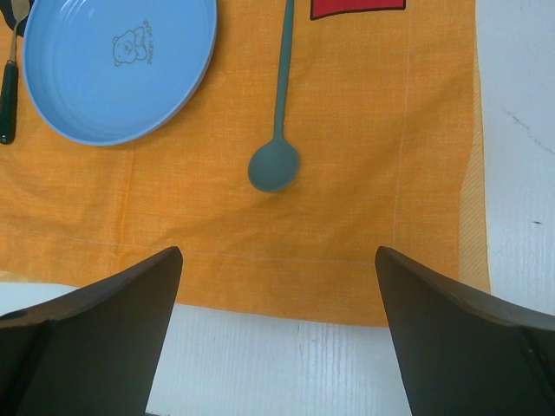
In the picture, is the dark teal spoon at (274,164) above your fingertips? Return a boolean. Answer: true
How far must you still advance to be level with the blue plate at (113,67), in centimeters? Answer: 22.8 centimeters
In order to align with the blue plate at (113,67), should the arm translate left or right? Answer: left
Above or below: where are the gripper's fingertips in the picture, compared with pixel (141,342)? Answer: above
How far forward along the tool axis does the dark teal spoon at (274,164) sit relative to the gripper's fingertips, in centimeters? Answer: 12.1 centimeters
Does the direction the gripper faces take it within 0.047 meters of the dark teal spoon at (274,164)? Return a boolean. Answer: false
